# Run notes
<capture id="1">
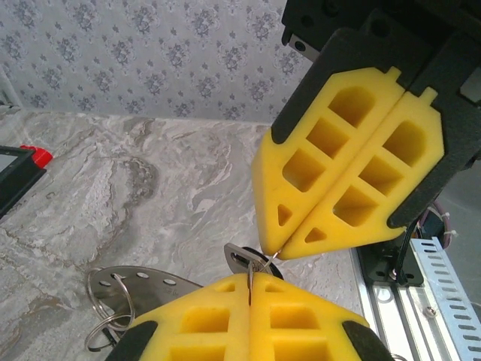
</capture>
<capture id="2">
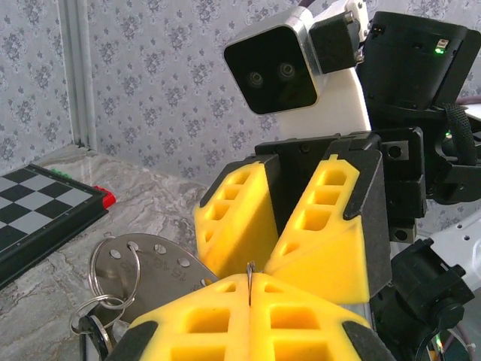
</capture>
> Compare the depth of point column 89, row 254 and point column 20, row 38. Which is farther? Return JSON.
{"value": "point column 20, row 38"}
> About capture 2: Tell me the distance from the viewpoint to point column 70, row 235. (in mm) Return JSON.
{"value_mm": 472}
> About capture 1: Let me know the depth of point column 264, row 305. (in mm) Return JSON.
{"value_mm": 70}
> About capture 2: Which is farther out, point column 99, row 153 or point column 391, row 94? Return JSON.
{"value": "point column 99, row 153"}
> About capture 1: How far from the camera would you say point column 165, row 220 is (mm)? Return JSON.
{"value_mm": 413}
